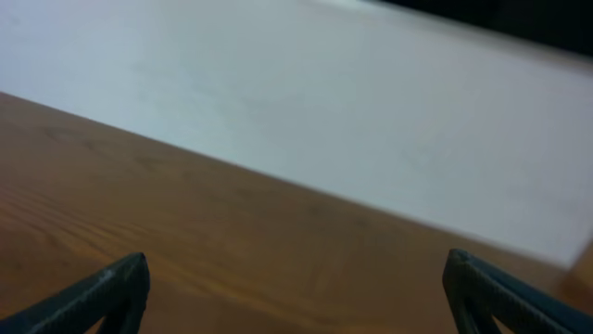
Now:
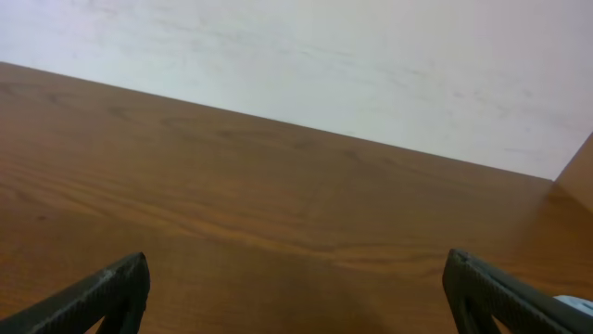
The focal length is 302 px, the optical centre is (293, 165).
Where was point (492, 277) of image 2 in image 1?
on the gripper
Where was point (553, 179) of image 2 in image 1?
[566, 269]
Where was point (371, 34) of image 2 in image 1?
[386, 113]
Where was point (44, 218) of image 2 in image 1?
[68, 263]
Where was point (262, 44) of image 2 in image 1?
[286, 113]
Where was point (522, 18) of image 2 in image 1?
[527, 110]
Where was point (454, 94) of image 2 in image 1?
[464, 173]
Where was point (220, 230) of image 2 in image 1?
[230, 292]
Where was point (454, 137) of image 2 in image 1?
[464, 214]
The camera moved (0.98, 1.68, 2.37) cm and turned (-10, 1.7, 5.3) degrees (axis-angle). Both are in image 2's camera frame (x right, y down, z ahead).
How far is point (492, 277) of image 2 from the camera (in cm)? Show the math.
In image 1: it moves with the camera, so can't triangulate
Estimated depth ≈ 7.4 cm
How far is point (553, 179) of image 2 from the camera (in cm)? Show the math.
In image 1: (566, 269)
Lens distortion: small
With the camera's turn undone = (566, 269) rotated by (10, -1.7, -5.3) degrees = (546, 188)
Disparity in y = 188 - 179 = 9 px, too small to triangulate
Estimated depth ≈ 62.8 cm
